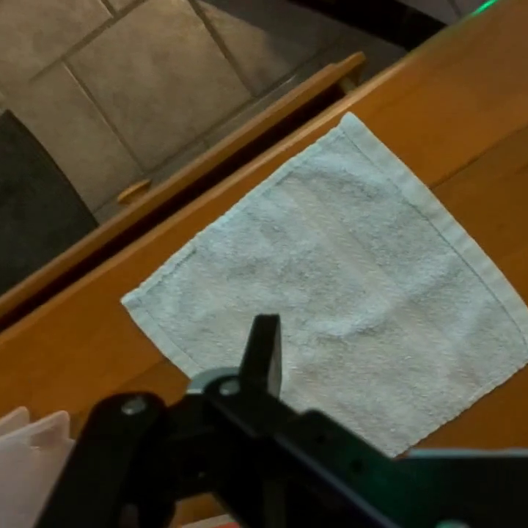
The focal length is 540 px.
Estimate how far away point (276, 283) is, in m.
0.40
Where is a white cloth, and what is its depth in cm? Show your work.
Location: (340, 251)
Edges: (240, 201), (429, 433)
Apparent size = √((429 - 240)² + (433 - 201)²) = 299 px
True size ≈ 23.2 cm
Distance = focal length · true size / apparent size = 540 · 23.2 / 299 = 41.9 cm
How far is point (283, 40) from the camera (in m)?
1.20
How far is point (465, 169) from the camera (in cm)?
38.6
